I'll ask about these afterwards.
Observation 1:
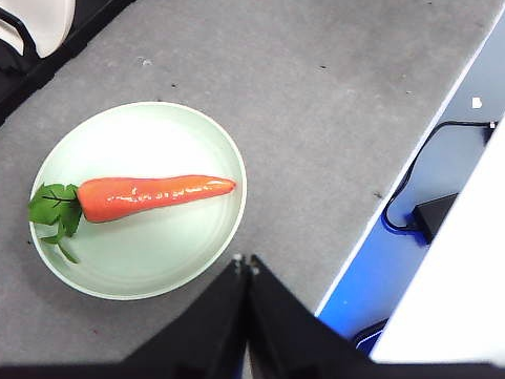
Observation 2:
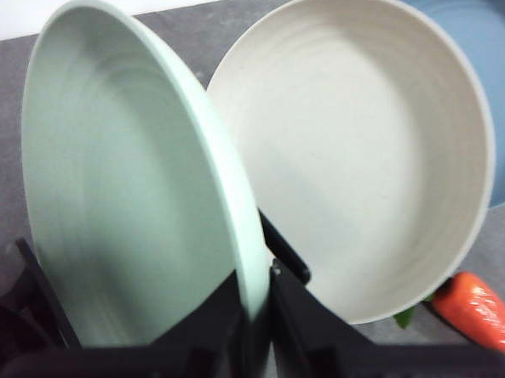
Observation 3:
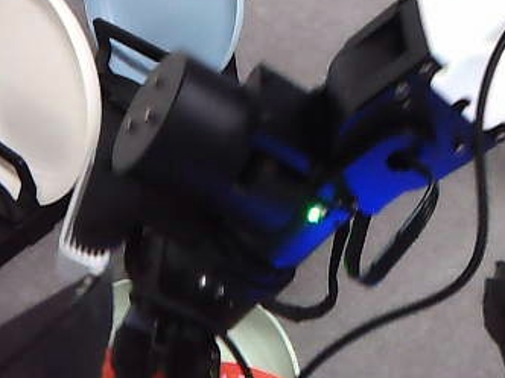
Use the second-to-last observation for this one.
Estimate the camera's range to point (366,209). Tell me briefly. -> The distance from the camera to point (366,209) is 233 mm.
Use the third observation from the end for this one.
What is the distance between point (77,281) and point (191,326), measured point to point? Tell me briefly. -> The direct distance between point (77,281) and point (191,326) works out to 351 mm.
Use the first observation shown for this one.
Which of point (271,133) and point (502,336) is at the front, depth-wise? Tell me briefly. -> Point (271,133) and point (502,336) differ in depth, and the closer of them is point (502,336).
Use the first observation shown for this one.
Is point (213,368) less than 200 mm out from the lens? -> Yes
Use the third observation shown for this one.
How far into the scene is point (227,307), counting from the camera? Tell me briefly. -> Point (227,307) lies at roughly 341 mm from the camera.
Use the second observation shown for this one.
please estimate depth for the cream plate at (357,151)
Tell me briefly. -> Measured from the camera, the cream plate at (357,151) is 235 mm away.
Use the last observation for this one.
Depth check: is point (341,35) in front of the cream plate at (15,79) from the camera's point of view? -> No
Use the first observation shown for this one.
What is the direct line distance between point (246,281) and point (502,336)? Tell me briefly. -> A straight line from point (246,281) to point (502,336) would be 348 mm long.
